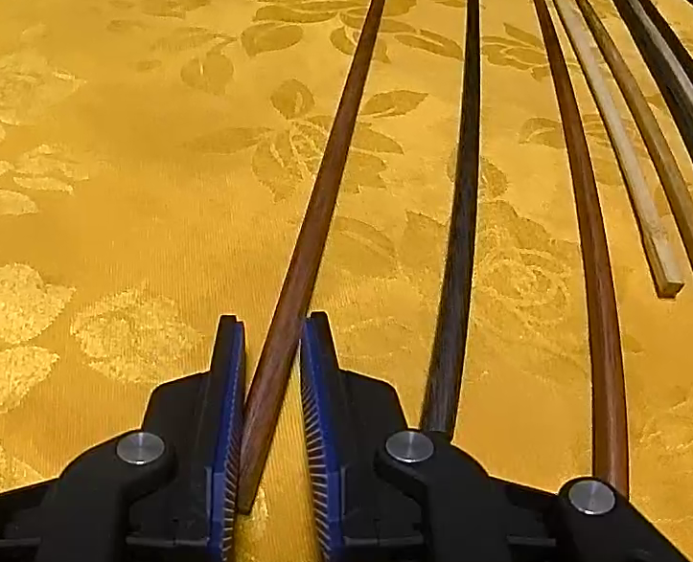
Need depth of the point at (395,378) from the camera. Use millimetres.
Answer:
132 mm or so.
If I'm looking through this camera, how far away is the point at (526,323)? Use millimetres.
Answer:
About 143 mm from the camera.
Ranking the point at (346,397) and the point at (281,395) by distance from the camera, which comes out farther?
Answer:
the point at (281,395)
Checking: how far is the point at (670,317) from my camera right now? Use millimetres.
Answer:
Roughly 145 mm from the viewpoint.
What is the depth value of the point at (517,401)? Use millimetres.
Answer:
About 130 mm from the camera.
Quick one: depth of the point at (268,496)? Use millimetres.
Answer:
It's roughly 114 mm from the lens.
